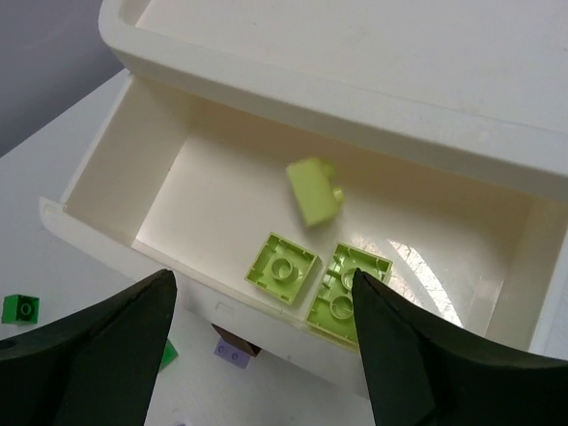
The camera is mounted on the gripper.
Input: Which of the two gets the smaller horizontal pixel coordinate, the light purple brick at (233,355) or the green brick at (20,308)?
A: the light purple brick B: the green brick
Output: B
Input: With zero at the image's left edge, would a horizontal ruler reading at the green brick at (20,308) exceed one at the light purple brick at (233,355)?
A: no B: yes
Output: A
